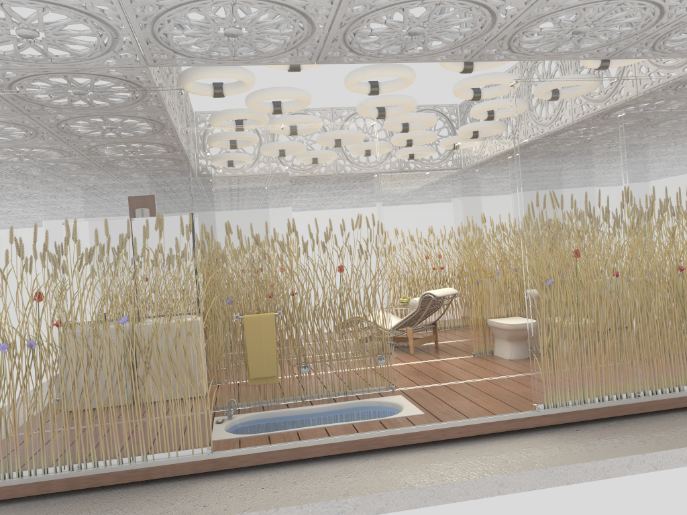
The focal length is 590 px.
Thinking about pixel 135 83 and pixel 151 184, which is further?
pixel 135 83

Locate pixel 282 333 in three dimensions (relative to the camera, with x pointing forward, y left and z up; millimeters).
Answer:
(5539, 565, -709)

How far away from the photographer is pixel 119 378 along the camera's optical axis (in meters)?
4.09

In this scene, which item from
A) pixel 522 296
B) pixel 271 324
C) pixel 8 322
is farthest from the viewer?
pixel 522 296

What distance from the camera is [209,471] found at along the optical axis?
434 cm

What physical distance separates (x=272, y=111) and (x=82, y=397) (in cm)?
381

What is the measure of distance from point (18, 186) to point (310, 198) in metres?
2.47

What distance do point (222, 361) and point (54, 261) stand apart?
6.21ft

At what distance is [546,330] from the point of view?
15.3ft

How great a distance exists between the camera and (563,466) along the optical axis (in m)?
3.94

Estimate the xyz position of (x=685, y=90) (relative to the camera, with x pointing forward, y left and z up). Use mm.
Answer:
(4909, -2821, 1381)

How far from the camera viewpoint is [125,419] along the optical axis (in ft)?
13.4

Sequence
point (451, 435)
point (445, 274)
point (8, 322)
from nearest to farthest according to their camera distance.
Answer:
point (8, 322) < point (451, 435) < point (445, 274)

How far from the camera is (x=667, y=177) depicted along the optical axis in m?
4.87

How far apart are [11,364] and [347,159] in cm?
327

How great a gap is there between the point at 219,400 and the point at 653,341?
376cm

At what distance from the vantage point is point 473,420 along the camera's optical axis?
4.57m

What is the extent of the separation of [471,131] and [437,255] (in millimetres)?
2142

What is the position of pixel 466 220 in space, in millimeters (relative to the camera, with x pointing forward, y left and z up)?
(7197, -1489, 450)

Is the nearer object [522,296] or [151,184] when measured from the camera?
[151,184]

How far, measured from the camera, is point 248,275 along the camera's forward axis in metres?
5.49

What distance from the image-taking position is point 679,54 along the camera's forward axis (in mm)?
4947

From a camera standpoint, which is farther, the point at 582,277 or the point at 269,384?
the point at 269,384
